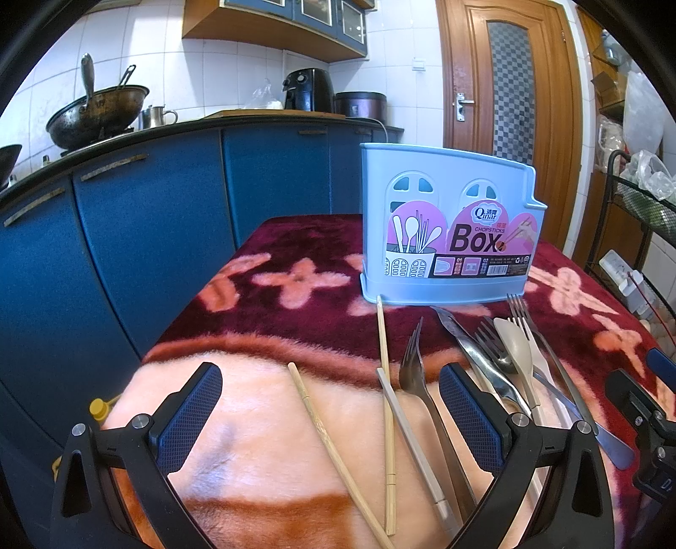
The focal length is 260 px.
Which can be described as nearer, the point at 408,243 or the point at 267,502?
the point at 267,502

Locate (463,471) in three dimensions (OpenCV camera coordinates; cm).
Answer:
(6.5, 9.1, 9.5)

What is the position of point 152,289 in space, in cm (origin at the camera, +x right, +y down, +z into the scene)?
(-41.7, 0.1, 49.9)

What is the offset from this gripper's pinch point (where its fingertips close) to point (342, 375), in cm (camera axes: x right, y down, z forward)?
(0.6, 2.0, 2.7)

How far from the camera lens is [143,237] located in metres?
0.448

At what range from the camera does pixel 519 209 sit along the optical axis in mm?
185

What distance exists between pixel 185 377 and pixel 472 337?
212mm

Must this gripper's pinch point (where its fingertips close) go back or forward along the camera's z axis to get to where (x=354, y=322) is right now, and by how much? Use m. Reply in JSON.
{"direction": "forward", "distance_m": 0.081}

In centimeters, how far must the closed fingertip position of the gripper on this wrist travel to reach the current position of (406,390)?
5.4

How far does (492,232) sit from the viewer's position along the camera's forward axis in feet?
0.639

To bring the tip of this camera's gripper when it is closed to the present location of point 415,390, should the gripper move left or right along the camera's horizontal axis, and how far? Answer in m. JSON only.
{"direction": "right", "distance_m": 0.049}

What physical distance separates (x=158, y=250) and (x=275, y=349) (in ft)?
1.603

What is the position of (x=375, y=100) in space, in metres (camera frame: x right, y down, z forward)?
(0.238, -1.045, 1.161)

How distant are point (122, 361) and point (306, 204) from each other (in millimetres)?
766

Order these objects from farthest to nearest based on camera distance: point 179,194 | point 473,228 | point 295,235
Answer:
point 179,194 → point 295,235 → point 473,228

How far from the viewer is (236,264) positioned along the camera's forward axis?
315 mm

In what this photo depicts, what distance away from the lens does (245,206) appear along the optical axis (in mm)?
675

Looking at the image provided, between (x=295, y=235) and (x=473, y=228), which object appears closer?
(x=473, y=228)

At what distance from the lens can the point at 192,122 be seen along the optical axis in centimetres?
43.3

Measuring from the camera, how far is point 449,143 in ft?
4.057

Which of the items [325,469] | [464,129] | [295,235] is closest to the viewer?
[325,469]

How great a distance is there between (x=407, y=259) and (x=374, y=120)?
124.6 cm

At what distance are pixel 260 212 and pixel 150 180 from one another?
35.6 cm

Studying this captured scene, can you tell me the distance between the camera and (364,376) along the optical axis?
0.514 feet

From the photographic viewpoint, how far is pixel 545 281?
262 mm

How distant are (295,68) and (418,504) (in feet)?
5.838

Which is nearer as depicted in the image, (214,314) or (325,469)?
(325,469)
